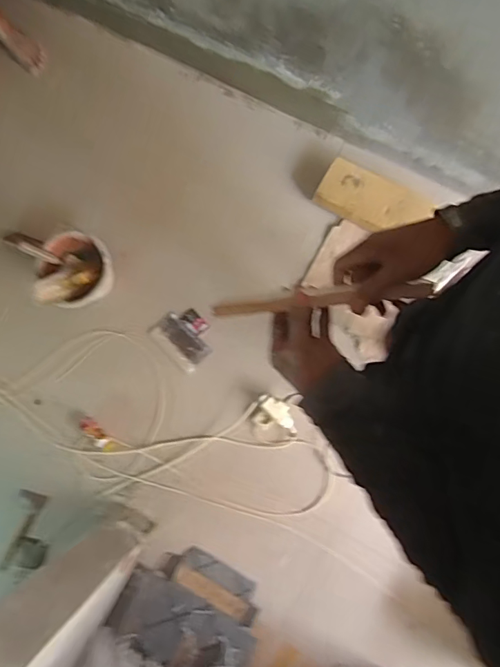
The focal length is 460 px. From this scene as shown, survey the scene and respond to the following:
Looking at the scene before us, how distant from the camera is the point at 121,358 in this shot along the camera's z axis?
61.12 inches

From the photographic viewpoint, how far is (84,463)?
1.498m

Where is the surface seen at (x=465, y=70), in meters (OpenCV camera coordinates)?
(0.503, -0.615, 1.063)

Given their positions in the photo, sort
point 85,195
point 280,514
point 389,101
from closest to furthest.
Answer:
point 389,101, point 280,514, point 85,195

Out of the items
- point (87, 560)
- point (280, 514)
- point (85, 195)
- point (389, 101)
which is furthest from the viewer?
point (85, 195)

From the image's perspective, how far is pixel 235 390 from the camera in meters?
1.531

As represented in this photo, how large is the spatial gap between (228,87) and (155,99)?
0.877 ft

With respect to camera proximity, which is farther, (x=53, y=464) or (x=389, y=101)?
(x=53, y=464)

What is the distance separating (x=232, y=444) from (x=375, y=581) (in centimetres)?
58.1

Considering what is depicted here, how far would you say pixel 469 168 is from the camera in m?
1.373

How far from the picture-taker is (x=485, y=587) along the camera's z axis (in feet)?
1.284

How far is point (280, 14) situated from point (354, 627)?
172.9 cm

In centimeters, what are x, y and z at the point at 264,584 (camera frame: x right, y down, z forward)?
(4.5, 76.6, 139.0)

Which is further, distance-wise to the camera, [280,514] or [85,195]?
[85,195]

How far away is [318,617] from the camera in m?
1.360

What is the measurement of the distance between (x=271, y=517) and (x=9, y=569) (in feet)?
2.925

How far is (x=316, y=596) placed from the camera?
1.373 metres

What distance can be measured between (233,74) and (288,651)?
6.054 feet

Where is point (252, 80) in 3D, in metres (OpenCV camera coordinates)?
(0.008, -0.850, 1.530)

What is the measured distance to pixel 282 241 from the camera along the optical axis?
1577 mm

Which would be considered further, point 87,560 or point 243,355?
point 243,355

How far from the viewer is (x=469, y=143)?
1273 millimetres

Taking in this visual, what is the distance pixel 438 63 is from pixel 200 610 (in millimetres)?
1643
